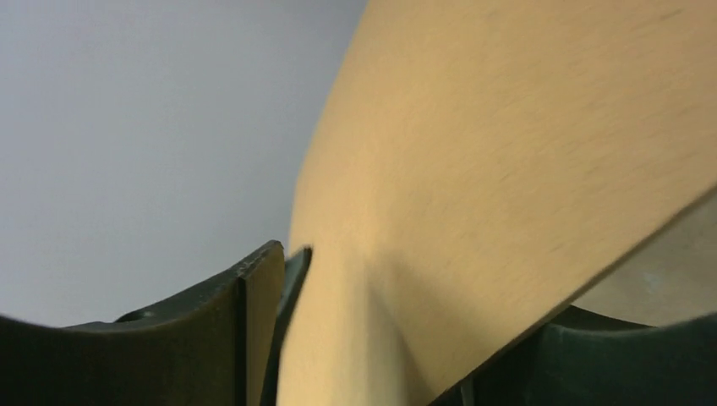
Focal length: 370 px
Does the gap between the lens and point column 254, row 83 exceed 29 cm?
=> yes
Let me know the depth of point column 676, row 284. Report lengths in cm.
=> 26.5 cm
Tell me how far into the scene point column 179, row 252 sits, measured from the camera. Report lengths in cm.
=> 59.8 cm
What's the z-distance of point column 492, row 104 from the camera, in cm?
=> 11.5 cm
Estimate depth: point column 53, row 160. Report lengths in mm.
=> 482 mm
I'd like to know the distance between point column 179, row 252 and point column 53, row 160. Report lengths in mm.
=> 210 mm
